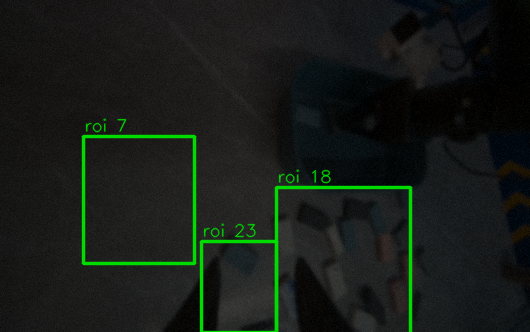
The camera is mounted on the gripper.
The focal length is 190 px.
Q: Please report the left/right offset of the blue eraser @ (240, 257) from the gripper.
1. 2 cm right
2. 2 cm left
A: 2. 2 cm left
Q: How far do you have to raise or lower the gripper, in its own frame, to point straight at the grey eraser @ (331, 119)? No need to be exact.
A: 1 cm up
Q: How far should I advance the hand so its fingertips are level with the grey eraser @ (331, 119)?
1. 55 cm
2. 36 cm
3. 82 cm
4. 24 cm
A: 4. 24 cm
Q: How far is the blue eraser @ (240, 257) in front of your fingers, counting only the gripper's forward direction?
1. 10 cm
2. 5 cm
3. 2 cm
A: 1. 10 cm
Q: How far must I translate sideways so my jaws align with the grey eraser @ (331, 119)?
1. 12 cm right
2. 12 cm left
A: 1. 12 cm right
